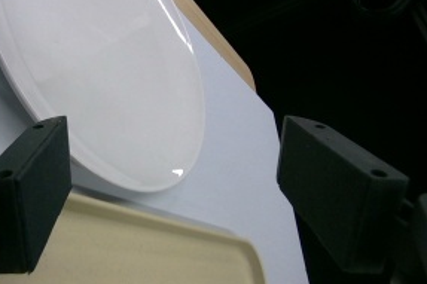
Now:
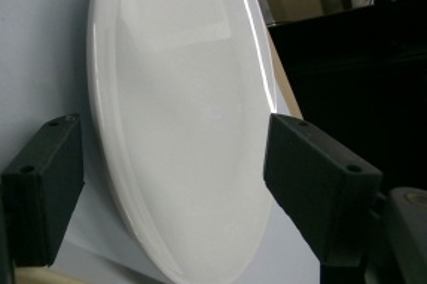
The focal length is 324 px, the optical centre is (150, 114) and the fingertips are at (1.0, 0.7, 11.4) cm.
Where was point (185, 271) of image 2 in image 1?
[142, 181]
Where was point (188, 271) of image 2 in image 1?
[144, 179]
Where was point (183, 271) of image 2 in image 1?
[140, 181]
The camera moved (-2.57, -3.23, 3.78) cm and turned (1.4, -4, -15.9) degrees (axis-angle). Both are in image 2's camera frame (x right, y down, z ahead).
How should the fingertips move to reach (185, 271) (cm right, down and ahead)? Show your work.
Match in image 1: (142, 181)
Lens distortion: small
Corrected for the turn = (142, 181) rotated by (-1.4, 4, 15.9) degrees = (145, 187)
Parallax in y = 187 - 271 = -84 px
Pixels from centre = 187 - 114 = 73 px
Depth = (focal length * move down - pixels from centre * move ahead) / parallax = (324 * (-3.23) - 73 * 3.78) / (-84) = (-1046.52 - 275.94) / (-84) = -1322.46 / (-84) = 15.7 cm
Right of the camera = (x - centre x) * depth / focal length = (185 - 150) * 15.7 / 324 = 1.7 cm
Down from the camera = (y - centre y) * depth / focal length = (271 - 114) * 15.7 / 324 = 7.6 cm
From the fingertips = (right, down, depth) - fingertips = (1.7, 7.6, 15.7) - (1.0, 0.7, 11.4) = (0.7, 6.9, 4.3) cm
Would closing now pinch that exact spot? no
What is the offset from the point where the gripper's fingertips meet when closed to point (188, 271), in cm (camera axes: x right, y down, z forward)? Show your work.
Match in image 1: (144, 179)
Lens distortion: small
Corrected for the turn = (144, 179) rotated by (-1.4, 4, 15.9) degrees = (148, 186)
Parallax in y = 186 - 271 = -85 px
Pixels from centre = 186 - 114 = 72 px
Depth = (focal length * move down - pixels from centre * move ahead) / parallax = (324 * (-3.23) - 72 * 3.78) / (-85) = (-1046.52 - 272.16) / (-85) = -1318.68 / (-85) = 15.5 cm
Right of the camera = (x - centre x) * depth / focal length = (188 - 150) * 15.5 / 324 = 1.8 cm
Down from the camera = (y - centre y) * depth / focal length = (271 - 114) * 15.5 / 324 = 7.5 cm
From the fingertips = (right, down, depth) - fingertips = (1.8, 7.5, 15.5) - (1.0, 0.7, 11.4) = (0.8, 6.8, 4.1) cm
Would closing now pinch that exact spot? no
